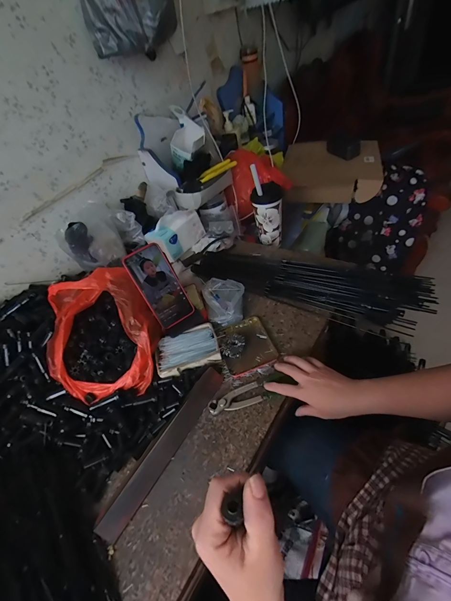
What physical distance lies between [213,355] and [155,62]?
0.832 m

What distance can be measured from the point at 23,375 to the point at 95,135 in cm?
61.4

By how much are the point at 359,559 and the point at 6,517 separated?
49.7 cm

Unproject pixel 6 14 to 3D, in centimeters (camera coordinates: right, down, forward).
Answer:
(-42.2, -55.3, 54.1)

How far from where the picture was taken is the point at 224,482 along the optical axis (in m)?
0.230

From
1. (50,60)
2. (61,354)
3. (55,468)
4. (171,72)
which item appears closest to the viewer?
(55,468)

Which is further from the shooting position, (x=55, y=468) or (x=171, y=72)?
(x=171, y=72)

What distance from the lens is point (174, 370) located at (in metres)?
0.538

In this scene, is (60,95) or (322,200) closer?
(60,95)

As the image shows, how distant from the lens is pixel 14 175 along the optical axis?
2.053ft

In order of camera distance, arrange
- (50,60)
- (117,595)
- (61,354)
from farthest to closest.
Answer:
(50,60)
(61,354)
(117,595)

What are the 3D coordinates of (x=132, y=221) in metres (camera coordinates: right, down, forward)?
(-0.248, -0.210, 0.745)

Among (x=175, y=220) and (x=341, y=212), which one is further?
(x=341, y=212)

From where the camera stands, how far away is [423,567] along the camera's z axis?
21.3cm

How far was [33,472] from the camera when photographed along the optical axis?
454mm

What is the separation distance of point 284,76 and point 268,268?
847 millimetres

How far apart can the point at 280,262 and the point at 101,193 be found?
1.769ft

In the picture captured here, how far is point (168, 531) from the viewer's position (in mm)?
394

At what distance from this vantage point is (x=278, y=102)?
43.91 inches

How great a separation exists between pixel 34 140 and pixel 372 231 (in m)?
1.242

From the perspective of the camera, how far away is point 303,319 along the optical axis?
1.943 feet

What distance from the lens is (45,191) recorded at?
0.681 meters

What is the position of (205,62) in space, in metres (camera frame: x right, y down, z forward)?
(-0.068, -0.814, 0.958)
